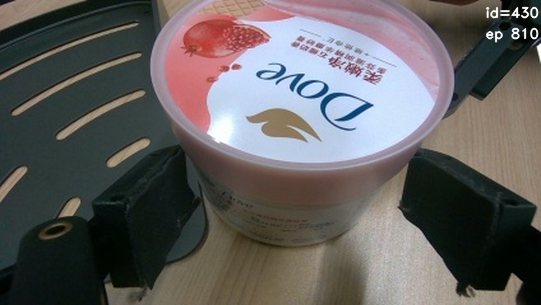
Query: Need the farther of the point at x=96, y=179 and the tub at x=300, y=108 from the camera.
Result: The point at x=96, y=179
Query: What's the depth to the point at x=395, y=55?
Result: About 78 millimeters
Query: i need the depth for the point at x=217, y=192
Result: About 85 millimeters
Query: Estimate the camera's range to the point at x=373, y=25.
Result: About 85 millimeters
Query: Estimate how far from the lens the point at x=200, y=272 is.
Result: About 120 millimeters
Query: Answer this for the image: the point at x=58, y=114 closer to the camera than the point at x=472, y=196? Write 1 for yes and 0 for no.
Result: 0
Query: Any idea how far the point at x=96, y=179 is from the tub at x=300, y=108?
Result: About 126 millimeters
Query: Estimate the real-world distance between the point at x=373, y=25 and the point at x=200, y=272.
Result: About 116 millimeters
